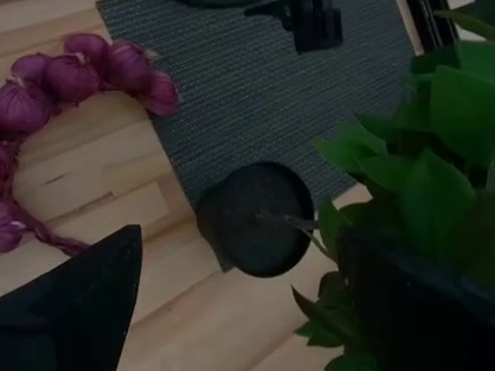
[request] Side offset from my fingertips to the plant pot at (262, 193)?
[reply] right: 1.8 in
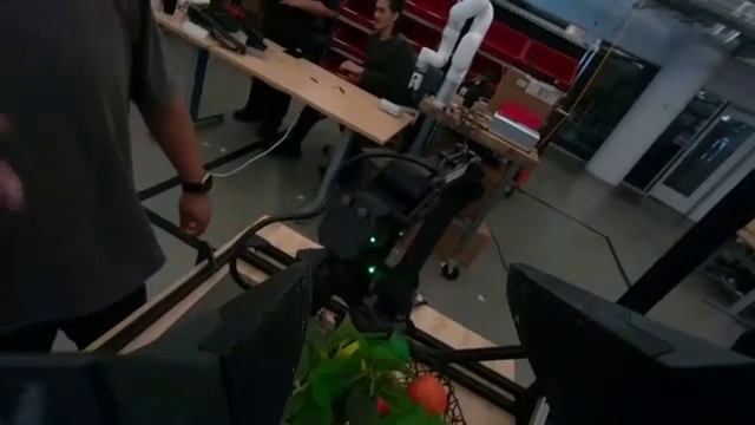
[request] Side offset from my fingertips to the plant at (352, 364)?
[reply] left: 1.2 in
